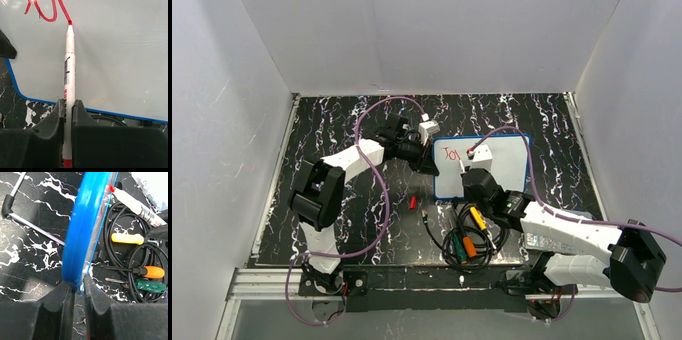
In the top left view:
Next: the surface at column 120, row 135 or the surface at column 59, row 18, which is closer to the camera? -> surface at column 120, row 135
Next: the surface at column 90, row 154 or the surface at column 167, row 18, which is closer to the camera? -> surface at column 90, row 154
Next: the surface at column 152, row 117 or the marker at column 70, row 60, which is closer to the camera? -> marker at column 70, row 60
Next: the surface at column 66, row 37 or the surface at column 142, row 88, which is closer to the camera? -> surface at column 66, row 37
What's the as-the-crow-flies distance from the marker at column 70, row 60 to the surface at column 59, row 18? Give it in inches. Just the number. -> 1.6
